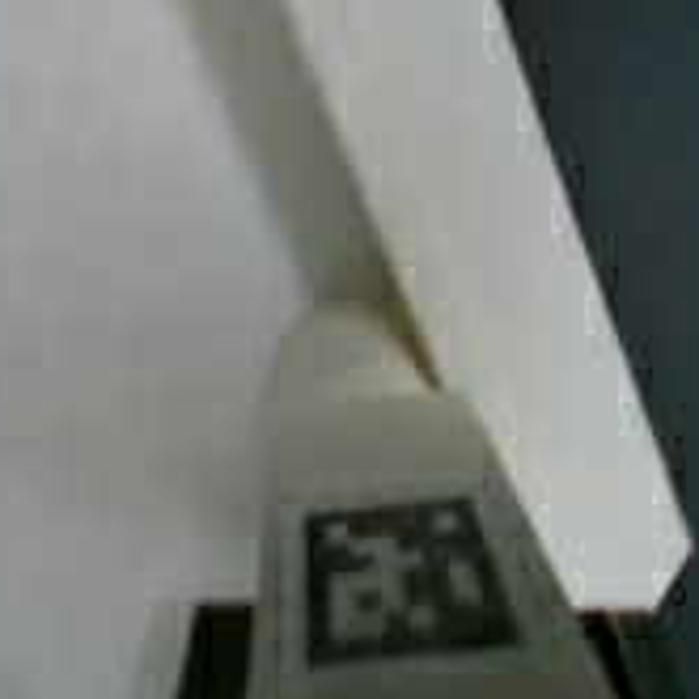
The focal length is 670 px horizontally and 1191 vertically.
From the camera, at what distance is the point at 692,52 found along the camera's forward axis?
5.67 inches

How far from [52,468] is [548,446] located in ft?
0.31

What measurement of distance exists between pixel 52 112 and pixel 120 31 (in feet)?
0.05

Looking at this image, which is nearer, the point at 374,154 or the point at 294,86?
the point at 374,154

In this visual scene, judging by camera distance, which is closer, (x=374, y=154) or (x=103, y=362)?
(x=374, y=154)

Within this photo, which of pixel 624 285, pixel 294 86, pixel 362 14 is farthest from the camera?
pixel 624 285

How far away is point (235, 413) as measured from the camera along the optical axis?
0.14m

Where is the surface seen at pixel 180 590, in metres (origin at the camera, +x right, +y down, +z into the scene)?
(-0.035, 0.028, 0.140)

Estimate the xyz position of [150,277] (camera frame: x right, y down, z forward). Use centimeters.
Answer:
(-3.8, -0.8, 12.9)

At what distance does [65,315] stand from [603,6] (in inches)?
4.47

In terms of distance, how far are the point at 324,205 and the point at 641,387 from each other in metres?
0.08

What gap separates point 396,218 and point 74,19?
0.202ft

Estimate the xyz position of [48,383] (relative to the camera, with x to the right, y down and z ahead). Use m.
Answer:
(-0.057, 0.004, 0.129)

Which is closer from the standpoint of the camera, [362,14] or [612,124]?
[362,14]

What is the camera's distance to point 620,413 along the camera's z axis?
122mm

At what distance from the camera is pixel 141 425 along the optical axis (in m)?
0.13

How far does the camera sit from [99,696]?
141 millimetres

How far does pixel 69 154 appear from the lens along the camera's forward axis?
123 millimetres

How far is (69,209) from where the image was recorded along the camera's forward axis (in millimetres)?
124

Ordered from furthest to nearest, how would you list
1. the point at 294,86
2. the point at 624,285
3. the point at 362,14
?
the point at 624,285 → the point at 294,86 → the point at 362,14

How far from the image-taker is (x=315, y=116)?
129 mm

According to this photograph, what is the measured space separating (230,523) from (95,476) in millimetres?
27

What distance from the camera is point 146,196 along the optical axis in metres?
0.13
